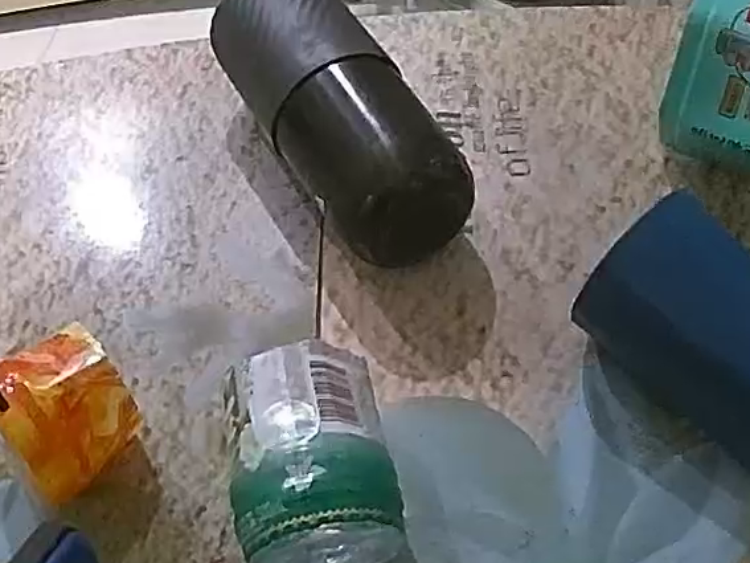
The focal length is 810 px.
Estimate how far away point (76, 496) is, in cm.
29.1
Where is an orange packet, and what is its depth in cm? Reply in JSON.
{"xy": [60, 411], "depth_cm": 27.0}
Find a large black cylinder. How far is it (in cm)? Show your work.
Pixel: (341, 123)
Opposite edges: (281, 162), (400, 70)
Apparent span = √((400 − 281)² + (162 − 70)²) = 150 px
Real span ≈ 6.5 cm
Distance = focal length × real span ÷ apparent span = 810 × 6.5 ÷ 150 = 35.1 cm
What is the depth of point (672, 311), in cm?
27.6
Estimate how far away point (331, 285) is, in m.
0.346
